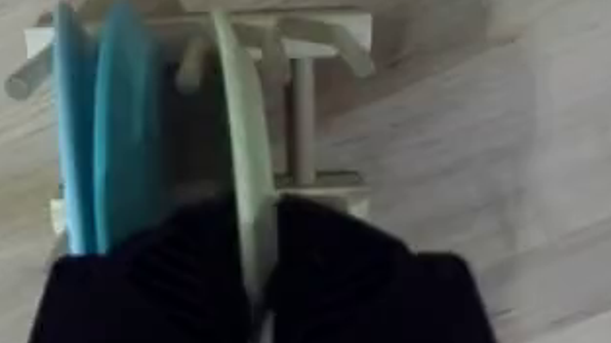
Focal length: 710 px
How far is the paler light-blue plate at column 71, row 117 located from the dish rack at column 309, row 112? Use a full sentence. Answer: A string stretched from the paler light-blue plate at column 71, row 117 to the dish rack at column 309, row 112 would measure 11.1cm.
Please give distance of point column 340, row 14 from point column 522, row 143. Use a full sentence. Answer: The 3D distance between point column 340, row 14 and point column 522, row 143 comes to 9.5cm.
So how far away from us is the dish rack at column 309, row 112 in this picture? Use a full sentence. Answer: The z-distance from the camera to the dish rack at column 309, row 112 is 28.1cm.
Compute the norm of the vector from point column 112, row 223 to point column 34, row 4. Use a full sentence. Answer: The estimated distance from point column 34, row 4 to point column 112, row 223 is 11.2cm.
